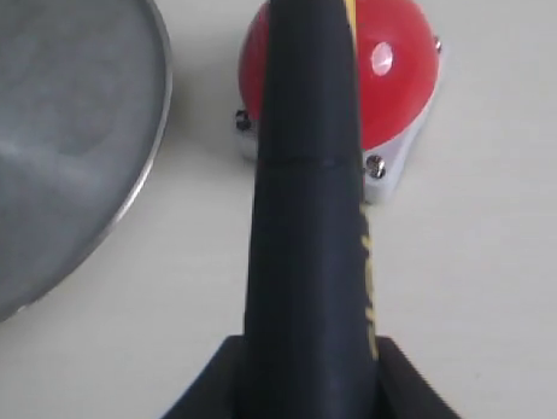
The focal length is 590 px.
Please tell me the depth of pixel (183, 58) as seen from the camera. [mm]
366 mm
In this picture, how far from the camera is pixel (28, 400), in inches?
11.6 in
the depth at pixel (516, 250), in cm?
28.2 cm
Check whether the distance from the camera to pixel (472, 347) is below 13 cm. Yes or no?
no
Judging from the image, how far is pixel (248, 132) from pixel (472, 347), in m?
0.152 m
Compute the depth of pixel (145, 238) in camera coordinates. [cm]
31.9 cm
